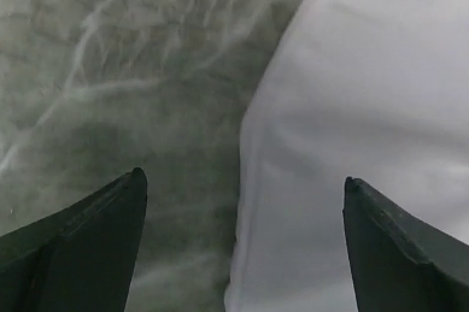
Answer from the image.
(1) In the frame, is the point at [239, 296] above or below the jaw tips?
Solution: Below
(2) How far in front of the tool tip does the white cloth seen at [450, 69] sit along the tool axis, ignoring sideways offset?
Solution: 37 millimetres
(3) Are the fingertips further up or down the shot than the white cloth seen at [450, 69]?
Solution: Down
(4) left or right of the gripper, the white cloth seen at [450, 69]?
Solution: Right
